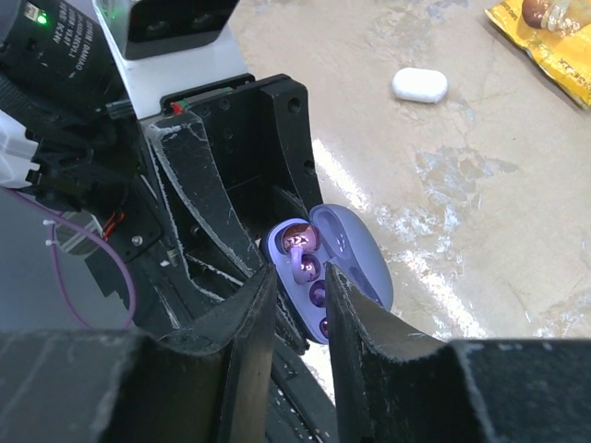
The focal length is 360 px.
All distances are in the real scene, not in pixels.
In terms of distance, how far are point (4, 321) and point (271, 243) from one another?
544mm

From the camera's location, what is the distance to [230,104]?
0.542ft

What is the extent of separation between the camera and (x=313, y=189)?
186mm

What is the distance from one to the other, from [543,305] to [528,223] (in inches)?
3.52

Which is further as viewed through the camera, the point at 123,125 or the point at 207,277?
the point at 123,125

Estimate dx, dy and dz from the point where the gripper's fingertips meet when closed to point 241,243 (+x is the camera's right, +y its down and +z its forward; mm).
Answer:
(-26, -11, 14)

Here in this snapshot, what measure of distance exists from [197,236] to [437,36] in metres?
0.452

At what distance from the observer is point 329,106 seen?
0.484 metres

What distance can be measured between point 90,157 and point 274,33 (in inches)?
14.99

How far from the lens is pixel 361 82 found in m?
0.482

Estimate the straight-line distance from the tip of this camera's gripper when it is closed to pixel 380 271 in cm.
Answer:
4.0

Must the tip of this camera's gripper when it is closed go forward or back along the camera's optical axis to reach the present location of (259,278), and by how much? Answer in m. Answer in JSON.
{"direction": "back", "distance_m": 0.027}

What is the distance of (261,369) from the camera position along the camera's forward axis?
0.330 ft

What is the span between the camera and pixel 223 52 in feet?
0.542

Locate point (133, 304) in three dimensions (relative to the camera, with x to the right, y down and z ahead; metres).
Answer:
(-0.213, 0.097, 0.453)

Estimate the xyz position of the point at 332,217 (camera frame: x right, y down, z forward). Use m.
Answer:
(0.013, -0.004, 0.164)

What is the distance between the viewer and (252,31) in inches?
21.08

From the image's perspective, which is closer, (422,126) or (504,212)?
(504,212)

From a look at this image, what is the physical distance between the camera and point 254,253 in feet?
0.542

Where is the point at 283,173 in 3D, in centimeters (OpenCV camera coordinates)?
(-0.9, -2.7, 18.3)

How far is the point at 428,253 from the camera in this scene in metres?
0.419

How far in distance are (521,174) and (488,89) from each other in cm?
11.7

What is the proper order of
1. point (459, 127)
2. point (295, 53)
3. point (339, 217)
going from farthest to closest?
point (295, 53) > point (459, 127) > point (339, 217)

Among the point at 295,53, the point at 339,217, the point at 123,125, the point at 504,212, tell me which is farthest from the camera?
the point at 295,53

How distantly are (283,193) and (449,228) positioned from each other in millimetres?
292

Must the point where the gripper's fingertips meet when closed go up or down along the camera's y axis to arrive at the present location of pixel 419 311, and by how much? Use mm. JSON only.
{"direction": "down", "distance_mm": 77}
